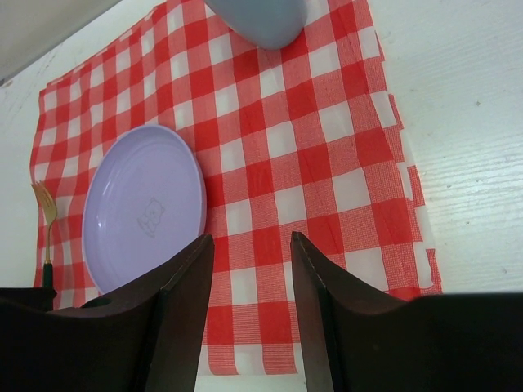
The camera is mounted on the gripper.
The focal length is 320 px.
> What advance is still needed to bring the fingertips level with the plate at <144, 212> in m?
I'd say 0.146 m.
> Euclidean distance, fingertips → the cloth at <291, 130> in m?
0.175 m, roughly.
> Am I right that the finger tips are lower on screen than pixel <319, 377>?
No.
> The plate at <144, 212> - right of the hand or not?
no
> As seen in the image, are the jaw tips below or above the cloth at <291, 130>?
The jaw tips appear below the cloth at <291, 130> in the image.
